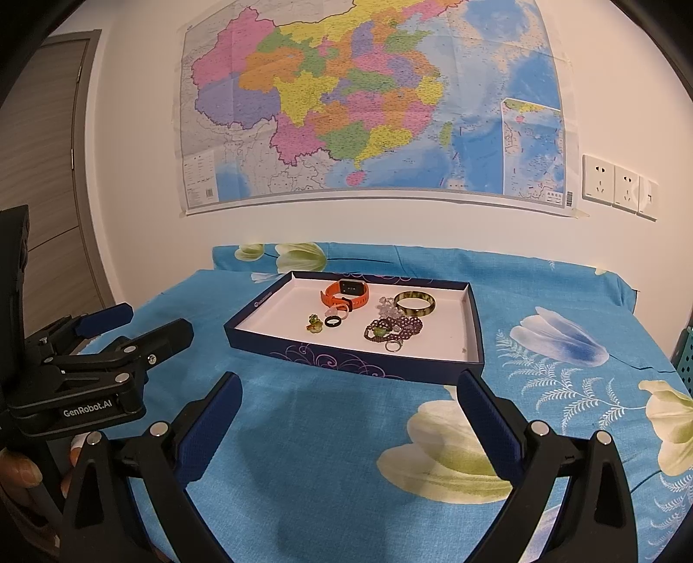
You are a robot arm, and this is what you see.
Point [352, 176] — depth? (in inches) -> 18.3 in
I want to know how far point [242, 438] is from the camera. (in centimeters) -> 19.6 cm
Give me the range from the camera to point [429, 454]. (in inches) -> 6.9 in
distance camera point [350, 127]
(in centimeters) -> 41.9 cm
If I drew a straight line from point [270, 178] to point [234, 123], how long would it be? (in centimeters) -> 17.8 cm
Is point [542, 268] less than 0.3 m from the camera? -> no
